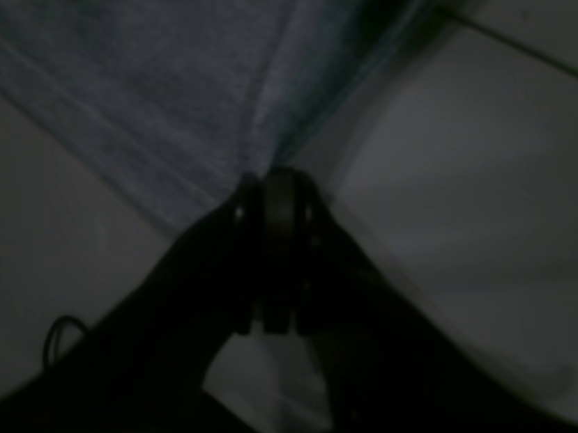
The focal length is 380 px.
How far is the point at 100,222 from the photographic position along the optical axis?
14.3 centimetres

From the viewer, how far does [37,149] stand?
0.15 metres

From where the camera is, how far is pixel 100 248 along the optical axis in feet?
0.48

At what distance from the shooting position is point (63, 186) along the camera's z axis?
14.6 centimetres

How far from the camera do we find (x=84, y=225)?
14.8cm

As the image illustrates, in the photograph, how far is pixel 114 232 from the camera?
0.14 meters

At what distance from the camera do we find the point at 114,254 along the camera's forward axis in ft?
0.48
